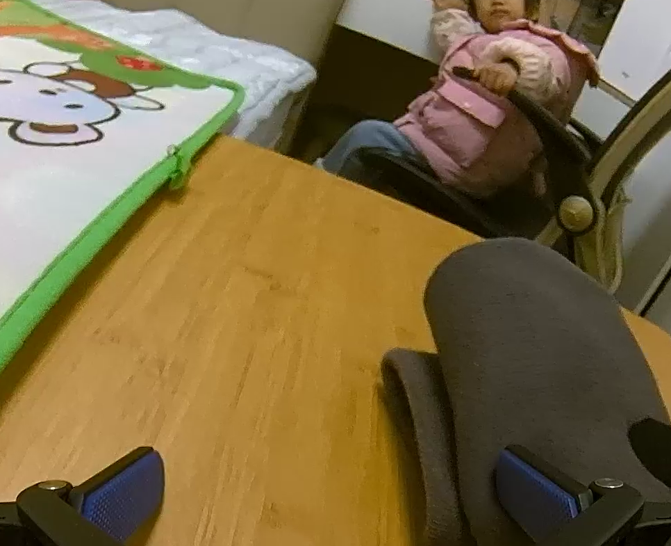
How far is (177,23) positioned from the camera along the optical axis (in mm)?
1077

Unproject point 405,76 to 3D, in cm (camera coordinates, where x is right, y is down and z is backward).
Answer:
(21.4, -60.7, -147.8)

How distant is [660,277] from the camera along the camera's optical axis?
1.098 meters

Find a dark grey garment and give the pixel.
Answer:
(527, 370)

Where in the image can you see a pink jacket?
(492, 99)

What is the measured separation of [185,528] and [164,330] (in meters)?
0.104

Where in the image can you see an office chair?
(666, 119)

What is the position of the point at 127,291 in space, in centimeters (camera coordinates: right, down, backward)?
(-10.5, 0.8, -24.3)

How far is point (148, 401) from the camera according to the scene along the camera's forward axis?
0.191m

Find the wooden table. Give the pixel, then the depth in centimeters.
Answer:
(242, 314), 26.3 centimeters

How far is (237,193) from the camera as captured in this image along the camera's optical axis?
1.266 ft

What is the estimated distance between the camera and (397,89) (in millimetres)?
1512

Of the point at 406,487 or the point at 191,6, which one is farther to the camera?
the point at 191,6

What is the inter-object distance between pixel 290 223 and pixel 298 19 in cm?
109.7

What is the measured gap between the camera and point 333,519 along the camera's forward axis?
17.6 centimetres

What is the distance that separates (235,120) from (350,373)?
0.408m

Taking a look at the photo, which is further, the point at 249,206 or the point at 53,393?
the point at 249,206

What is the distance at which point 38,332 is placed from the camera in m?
0.196

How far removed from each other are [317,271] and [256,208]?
81 mm

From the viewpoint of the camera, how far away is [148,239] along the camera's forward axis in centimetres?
28.7
